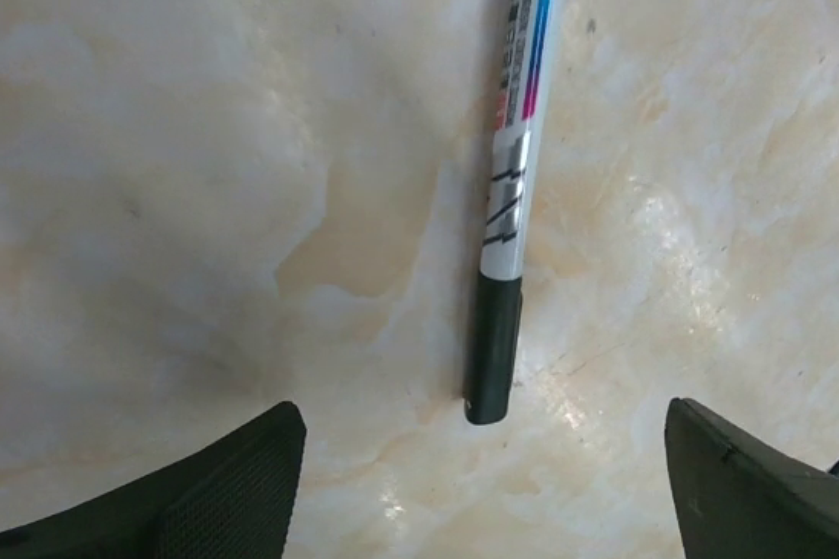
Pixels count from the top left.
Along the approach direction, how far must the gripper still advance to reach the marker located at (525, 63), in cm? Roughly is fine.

5

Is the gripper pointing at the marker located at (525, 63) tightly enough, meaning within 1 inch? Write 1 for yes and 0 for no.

0

